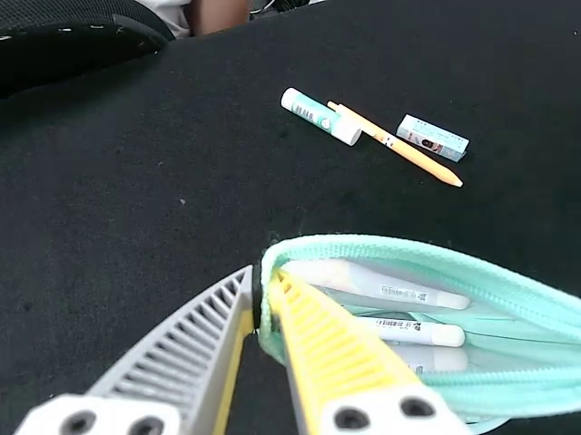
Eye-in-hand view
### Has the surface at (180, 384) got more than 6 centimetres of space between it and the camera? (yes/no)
yes

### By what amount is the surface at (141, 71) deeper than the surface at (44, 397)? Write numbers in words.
eight centimetres

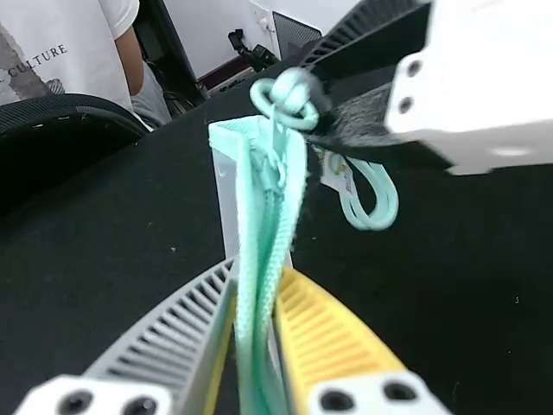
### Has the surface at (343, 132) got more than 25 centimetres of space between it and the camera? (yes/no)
no

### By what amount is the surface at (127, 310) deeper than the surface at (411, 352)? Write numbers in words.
seven centimetres

